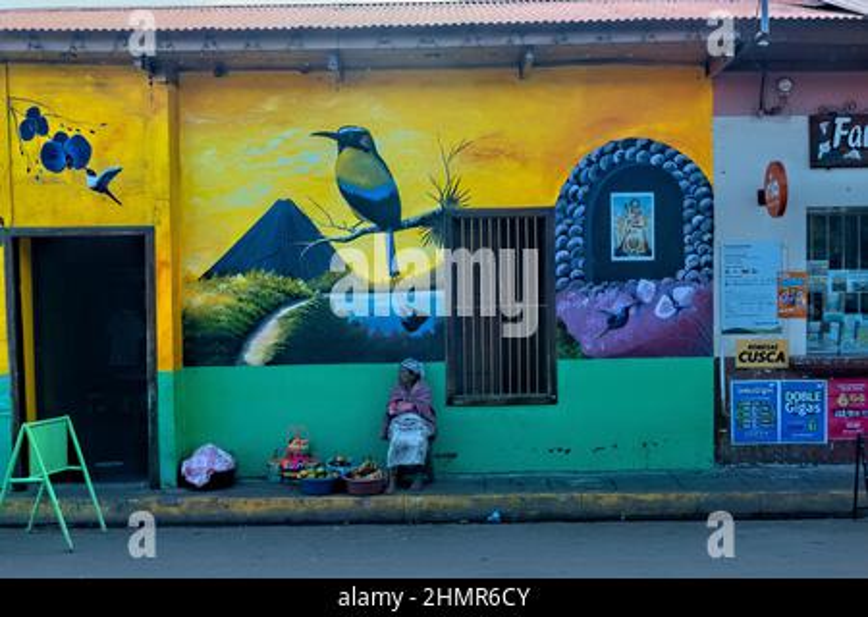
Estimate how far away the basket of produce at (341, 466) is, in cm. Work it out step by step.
Endpoints: (326, 466), (352, 466)
Actual size ≈ 23.0 cm
Size in pixels = 352 − 326 = 26 px
Focal length ≈ 990 px
Distance from the camera = focal length × actual size / size in pixels = 990 × 23.0 / 26 = 875.8 cm
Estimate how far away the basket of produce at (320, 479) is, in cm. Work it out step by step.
Endpoints: (297, 480), (339, 480)
Actual size ≈ 36.6 cm
Size in pixels = 339 − 297 = 42 px
Distance from the camera = focal length × actual size / size in pixels = 990 × 36.6 / 42 = 862.7 cm
